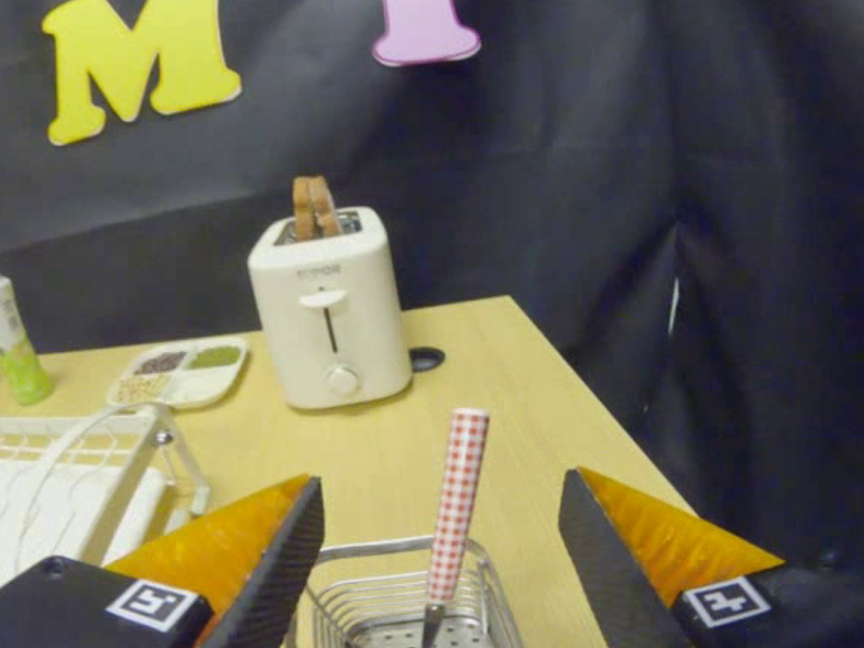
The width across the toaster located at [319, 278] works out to 11.7 cm.
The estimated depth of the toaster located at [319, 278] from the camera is 38.1 cm.
